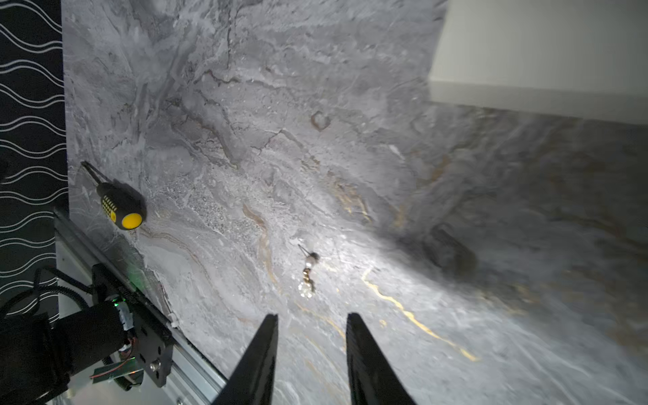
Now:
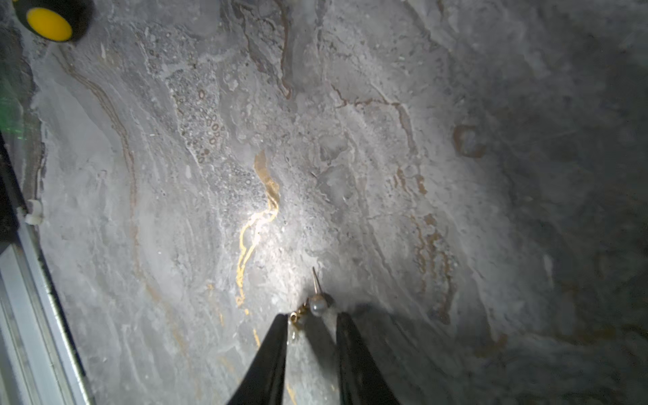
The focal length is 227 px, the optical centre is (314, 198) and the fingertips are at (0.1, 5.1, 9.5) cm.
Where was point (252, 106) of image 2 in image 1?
[226, 186]
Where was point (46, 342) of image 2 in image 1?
[214, 387]
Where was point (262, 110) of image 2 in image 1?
[231, 184]
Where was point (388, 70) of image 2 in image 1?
[267, 118]
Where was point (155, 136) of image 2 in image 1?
[198, 236]
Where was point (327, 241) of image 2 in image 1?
[295, 224]
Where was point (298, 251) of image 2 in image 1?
[287, 241]
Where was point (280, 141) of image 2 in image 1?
[247, 192]
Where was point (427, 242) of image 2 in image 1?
[336, 186]
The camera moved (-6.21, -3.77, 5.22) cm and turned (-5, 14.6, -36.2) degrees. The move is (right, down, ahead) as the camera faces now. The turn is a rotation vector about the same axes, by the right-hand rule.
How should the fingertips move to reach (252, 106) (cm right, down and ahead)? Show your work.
Same point in image 1: (226, 186)
Lens distortion: small
Corrected for the turn = (226, 186) rotated by (5, -14.6, 36.2) degrees = (188, 87)
Shift in x = 188 - 252 = -64 px
Pixels from centre = 188 - 314 = -126 px
Depth = (focal length · move right - pixels from centre · move ahead) / shift = (227 · (-6.21) - (-126) · 5.22) / (-64) = (-1409.67 - (-657.72)) / (-64) = -751.95 / (-64) = 11.7 cm
Right of the camera ≈ -3.2 cm
Down from the camera ≈ -4.5 cm
From the fingertips = (right, down, depth) - fingertips = (-3.2, -4.5, 11.7) - (0.1, 5.1, 9.5) = (-3.3, -9.6, 2.2) cm
Would closing now pinch that exact spot? no
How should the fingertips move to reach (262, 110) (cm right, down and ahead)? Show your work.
Same point in image 1: (231, 184)
Lens distortion: small
Corrected for the turn = (231, 184) rotated by (5, -14.6, 36.2) degrees = (195, 89)
Shift in x = 195 - 262 = -67 px
Pixels from centre = 195 - 314 = -119 px
Depth = (focal length · move right - pixels from centre · move ahead) / shift = (227 · (-6.21) - (-119) · 5.22) / (-67) = (-1409.67 - (-621.18)) / (-67) = -788.49 / (-67) = 11.8 cm
Right of the camera ≈ -2.7 cm
Down from the camera ≈ -4.3 cm
From the fingertips = (right, down, depth) - fingertips = (-2.7, -4.3, 11.8) - (0.1, 5.1, 9.5) = (-2.8, -9.4, 2.3) cm
Would closing now pinch that exact spot? no
